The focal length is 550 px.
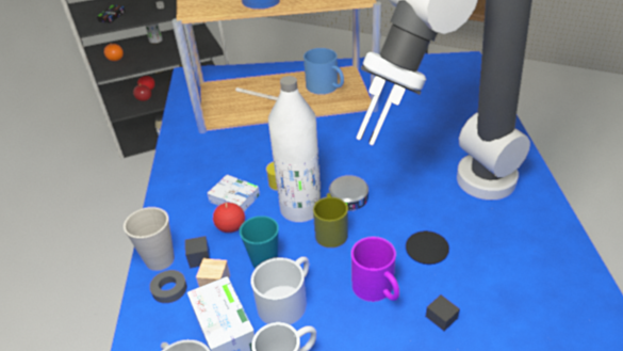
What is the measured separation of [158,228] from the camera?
1090 millimetres

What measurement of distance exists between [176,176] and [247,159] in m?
0.165

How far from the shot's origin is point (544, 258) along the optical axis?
1.041 metres

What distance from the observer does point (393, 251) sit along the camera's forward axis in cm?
96.5

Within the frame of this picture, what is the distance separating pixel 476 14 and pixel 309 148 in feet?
5.285

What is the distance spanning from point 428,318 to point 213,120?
30.65 inches

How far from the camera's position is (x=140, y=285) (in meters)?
1.058

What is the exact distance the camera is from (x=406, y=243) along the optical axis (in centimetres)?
108.9

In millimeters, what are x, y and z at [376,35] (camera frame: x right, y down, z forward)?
(157, -331, 1316)

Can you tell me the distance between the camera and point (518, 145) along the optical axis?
1.104 m

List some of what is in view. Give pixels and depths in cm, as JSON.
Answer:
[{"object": "mug", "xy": [330, 228], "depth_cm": 106.2}, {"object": "block", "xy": [442, 313], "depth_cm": 92.5}, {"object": "cup", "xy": [260, 234], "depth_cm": 107.1}]

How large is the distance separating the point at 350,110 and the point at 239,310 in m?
0.707

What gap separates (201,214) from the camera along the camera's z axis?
3.914ft

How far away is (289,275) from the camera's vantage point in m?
1.004

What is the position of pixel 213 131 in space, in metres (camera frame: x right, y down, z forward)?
(-0.242, -0.108, 1.420)
